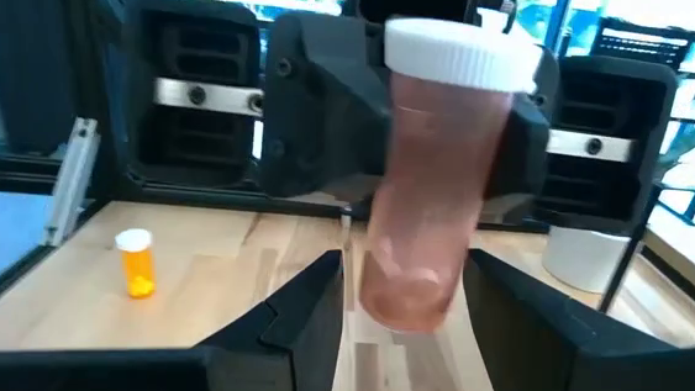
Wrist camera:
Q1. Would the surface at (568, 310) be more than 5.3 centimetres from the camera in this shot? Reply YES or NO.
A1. YES

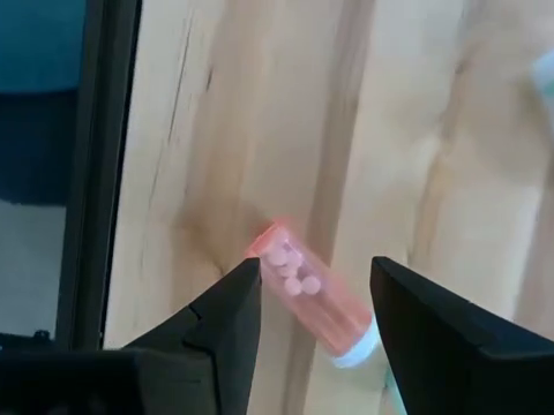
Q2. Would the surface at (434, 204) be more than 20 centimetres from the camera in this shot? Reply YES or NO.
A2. NO

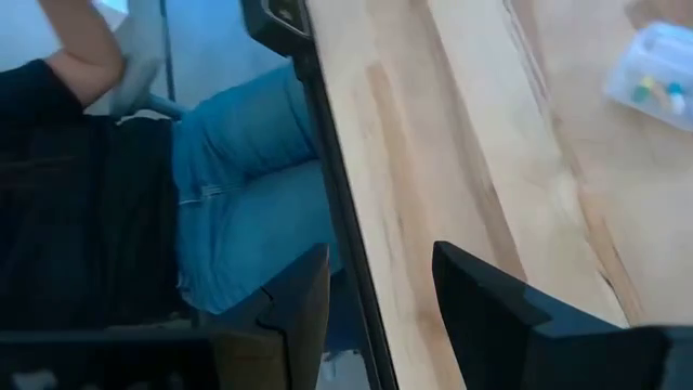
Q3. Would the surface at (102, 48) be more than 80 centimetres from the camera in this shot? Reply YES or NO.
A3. NO

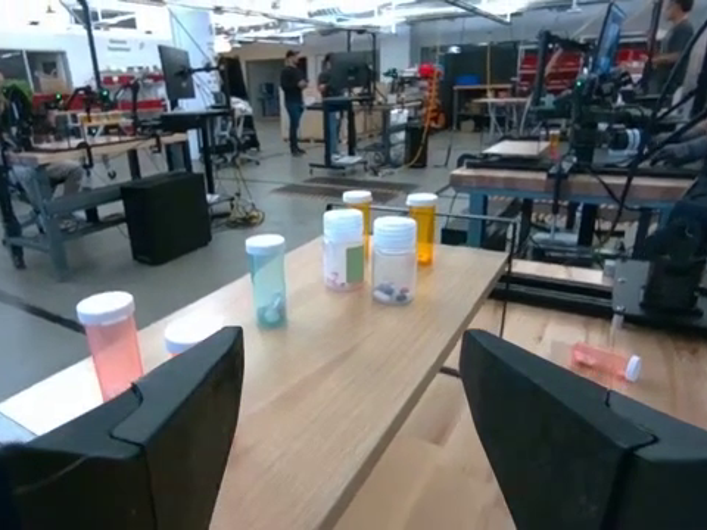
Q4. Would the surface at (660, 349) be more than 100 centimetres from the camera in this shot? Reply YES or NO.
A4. NO

